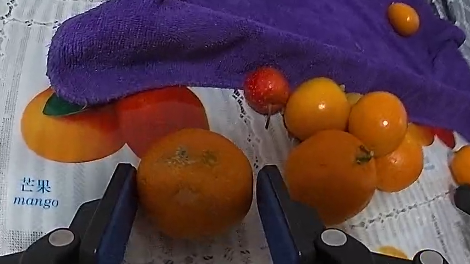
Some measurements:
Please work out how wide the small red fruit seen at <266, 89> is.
23 mm.
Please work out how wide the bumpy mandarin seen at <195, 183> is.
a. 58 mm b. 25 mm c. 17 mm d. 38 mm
d
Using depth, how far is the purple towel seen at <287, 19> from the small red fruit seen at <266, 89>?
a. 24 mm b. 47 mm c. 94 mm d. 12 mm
c
